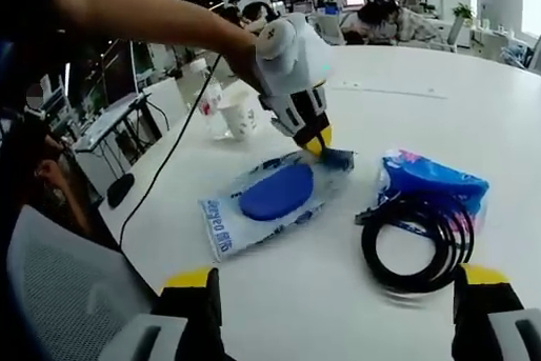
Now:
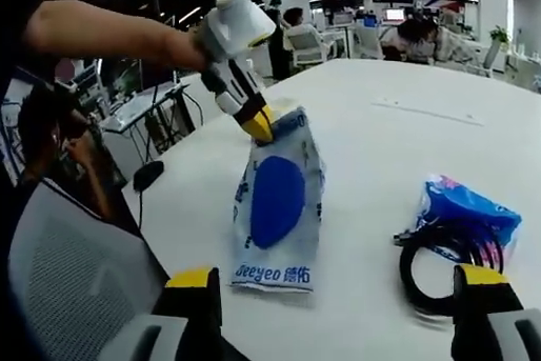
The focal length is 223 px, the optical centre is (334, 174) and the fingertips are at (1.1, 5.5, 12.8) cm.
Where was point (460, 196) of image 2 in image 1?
[421, 168]
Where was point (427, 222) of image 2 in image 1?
[389, 198]
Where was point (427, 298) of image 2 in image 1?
[396, 276]
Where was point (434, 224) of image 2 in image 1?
[396, 199]
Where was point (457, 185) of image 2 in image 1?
[418, 158]
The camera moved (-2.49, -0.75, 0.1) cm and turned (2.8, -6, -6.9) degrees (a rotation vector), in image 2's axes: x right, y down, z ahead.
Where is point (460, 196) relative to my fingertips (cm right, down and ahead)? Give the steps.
Same point in image 1: (421, 168)
Lens distortion: too large to triangulate
Depth by eye ≈ 24.7 cm
Right of the camera ≈ 15.8 cm
Down from the camera ≈ 2.8 cm
Offset = (right, down, depth) − fingertips = (15.8, 2.8, 24.7) − (1.1, 5.5, 12.8) = (14.7, -2.7, 11.9) cm
Is that point where the fingertips would close? no
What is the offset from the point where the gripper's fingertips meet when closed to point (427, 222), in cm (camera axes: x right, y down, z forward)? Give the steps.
Same point in image 1: (389, 198)
Lens distortion: too large to triangulate
Depth by eye ≈ 24.4 cm
Right of the camera ≈ 11.1 cm
Down from the camera ≈ 5.8 cm
Offset = (right, down, depth) − fingertips = (11.1, 5.8, 24.4) − (1.1, 5.5, 12.8) = (10.0, 0.3, 11.6) cm
Is that point where the fingertips would close? no
